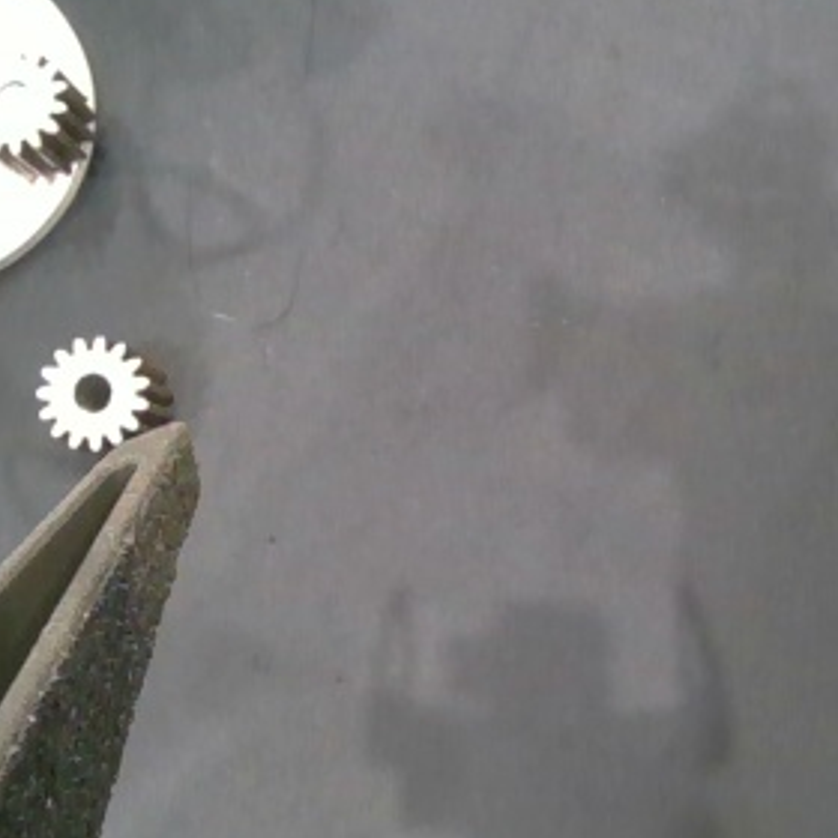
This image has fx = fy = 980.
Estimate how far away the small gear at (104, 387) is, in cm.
36.3
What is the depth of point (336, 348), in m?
0.38
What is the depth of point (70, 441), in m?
0.35
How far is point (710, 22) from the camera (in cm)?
37.7
